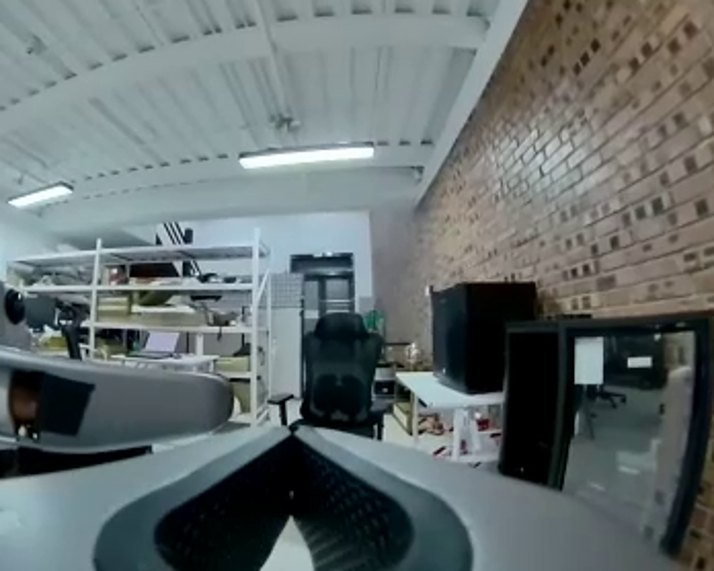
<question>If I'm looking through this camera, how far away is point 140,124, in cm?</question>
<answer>219.4 cm</answer>
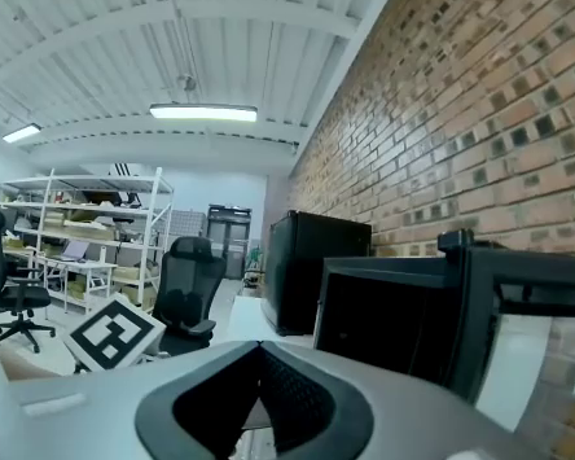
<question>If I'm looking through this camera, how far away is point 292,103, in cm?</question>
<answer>213.7 cm</answer>
